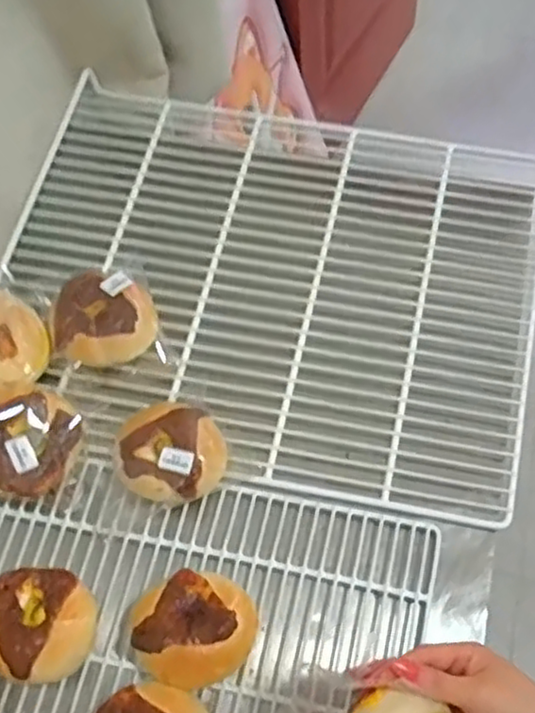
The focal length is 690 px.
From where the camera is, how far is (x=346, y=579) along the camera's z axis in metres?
0.621

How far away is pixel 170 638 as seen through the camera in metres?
0.554

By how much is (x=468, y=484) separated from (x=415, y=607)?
13.7cm

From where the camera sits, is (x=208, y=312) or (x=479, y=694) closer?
(x=479, y=694)

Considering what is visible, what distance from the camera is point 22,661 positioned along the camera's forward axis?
1.829 feet

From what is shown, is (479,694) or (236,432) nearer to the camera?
(479,694)

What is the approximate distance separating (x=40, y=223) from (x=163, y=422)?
0.325 meters

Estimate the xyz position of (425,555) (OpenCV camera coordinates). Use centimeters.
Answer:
(15.1, 19.1, 63.1)

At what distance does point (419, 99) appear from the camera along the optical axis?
1900 mm

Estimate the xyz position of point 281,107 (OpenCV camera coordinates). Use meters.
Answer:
(0.033, -0.459, 1.437)

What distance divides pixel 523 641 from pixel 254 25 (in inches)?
47.64

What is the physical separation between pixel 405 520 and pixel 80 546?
31.7 cm

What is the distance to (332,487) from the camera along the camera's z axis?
0.679 m

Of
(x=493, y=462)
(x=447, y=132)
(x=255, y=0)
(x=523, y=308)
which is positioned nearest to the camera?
(x=493, y=462)

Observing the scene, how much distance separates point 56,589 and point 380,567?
0.296m

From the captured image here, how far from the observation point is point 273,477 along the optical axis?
68.7 centimetres

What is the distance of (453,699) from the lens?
1.297 ft

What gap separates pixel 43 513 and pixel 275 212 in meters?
0.424

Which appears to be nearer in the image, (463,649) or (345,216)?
(463,649)

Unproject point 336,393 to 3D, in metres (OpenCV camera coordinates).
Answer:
(0.074, 0.042, 0.733)

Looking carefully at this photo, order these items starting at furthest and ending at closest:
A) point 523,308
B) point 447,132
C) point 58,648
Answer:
1. point 447,132
2. point 523,308
3. point 58,648

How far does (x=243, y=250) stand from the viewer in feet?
2.707

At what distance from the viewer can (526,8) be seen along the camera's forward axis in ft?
6.273
